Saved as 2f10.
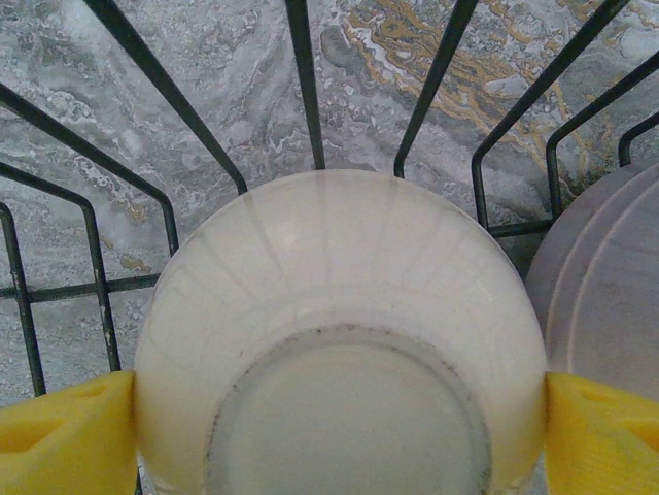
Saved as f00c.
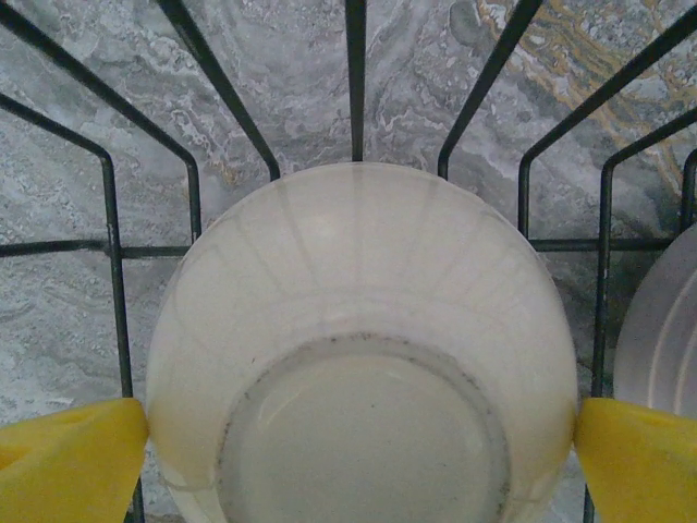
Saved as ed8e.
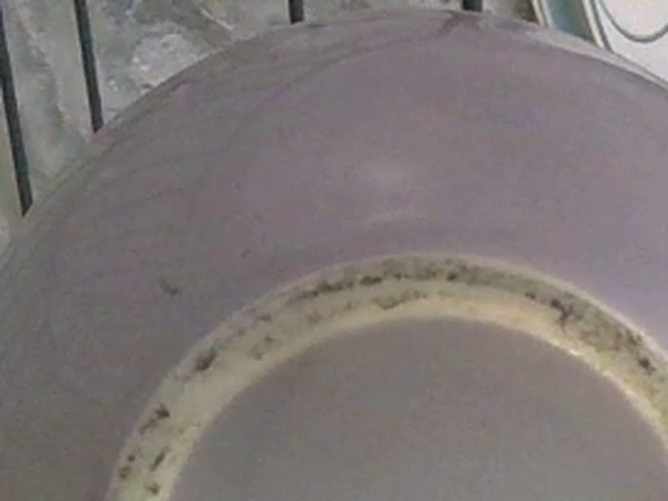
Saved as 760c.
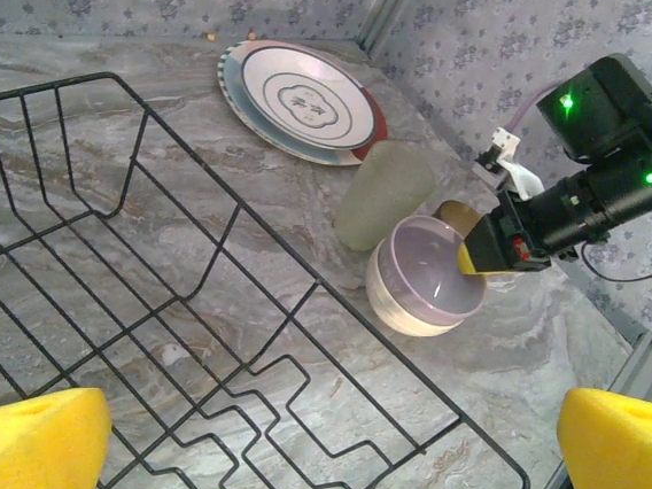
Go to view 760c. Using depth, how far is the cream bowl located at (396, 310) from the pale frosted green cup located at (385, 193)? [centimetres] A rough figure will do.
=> Around 12 cm.
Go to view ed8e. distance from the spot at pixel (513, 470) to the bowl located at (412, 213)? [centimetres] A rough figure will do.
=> 2 cm or so.
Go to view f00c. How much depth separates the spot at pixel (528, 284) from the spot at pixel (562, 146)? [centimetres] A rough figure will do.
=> The spot at pixel (562, 146) is 7 cm farther back.
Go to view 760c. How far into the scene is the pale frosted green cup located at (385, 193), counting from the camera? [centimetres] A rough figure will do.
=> That's 46 cm.
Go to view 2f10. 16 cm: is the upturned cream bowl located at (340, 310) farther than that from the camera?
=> no
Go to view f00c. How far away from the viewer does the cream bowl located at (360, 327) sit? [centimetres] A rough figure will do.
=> The camera is 7 cm from the cream bowl located at (360, 327).
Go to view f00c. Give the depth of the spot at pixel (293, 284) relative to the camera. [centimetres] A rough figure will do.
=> Approximately 8 cm.
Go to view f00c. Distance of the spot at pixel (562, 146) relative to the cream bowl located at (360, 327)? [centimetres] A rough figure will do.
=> About 12 cm.
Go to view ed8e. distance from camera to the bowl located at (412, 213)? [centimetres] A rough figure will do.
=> It's roughly 7 cm from the lens.
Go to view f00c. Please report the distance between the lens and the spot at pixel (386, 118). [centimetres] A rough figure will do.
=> Looks like 15 cm.
